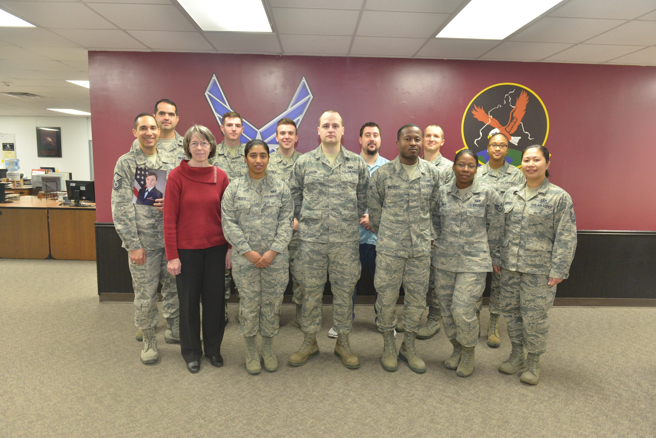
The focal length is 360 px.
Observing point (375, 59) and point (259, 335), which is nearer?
point (259, 335)

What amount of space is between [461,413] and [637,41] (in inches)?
159

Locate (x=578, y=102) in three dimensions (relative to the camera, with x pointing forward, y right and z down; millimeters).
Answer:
(4402, 3098, -1435)

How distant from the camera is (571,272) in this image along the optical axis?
4.36 metres

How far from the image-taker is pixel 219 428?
2.12 metres

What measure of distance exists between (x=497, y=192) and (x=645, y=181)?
3399mm

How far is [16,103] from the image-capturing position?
8.62 m

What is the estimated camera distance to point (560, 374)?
2.81 meters

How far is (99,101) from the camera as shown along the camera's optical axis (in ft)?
13.8

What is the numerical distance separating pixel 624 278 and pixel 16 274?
8196mm

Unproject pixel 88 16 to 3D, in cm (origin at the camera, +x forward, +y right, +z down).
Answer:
(323, -217, -183)

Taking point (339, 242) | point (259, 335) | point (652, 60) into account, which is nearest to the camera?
point (339, 242)

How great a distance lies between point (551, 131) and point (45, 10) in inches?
215

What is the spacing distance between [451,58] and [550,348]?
333 centimetres

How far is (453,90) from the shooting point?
4.36 metres

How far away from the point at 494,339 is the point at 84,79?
6.95 metres

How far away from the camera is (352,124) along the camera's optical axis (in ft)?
14.2

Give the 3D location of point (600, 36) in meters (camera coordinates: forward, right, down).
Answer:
(3.52, 2.69, -1.80)

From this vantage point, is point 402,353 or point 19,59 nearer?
point 402,353

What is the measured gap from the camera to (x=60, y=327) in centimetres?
348

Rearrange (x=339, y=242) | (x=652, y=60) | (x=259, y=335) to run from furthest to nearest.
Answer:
(x=652, y=60), (x=259, y=335), (x=339, y=242)

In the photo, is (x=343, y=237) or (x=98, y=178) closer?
(x=343, y=237)

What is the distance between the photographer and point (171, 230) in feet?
8.11
